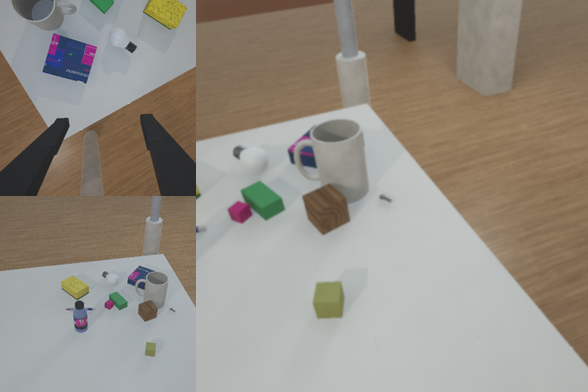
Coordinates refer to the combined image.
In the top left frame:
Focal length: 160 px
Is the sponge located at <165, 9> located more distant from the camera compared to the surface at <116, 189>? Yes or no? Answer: No.
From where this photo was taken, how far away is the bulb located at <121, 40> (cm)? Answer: About 39.1 centimetres.
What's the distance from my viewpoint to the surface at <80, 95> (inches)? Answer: About 18.5 inches.
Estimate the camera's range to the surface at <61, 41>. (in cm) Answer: About 39.8 centimetres.
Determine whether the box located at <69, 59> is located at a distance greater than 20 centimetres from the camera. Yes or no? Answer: Yes.
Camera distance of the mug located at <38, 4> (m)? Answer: About 0.399 metres.
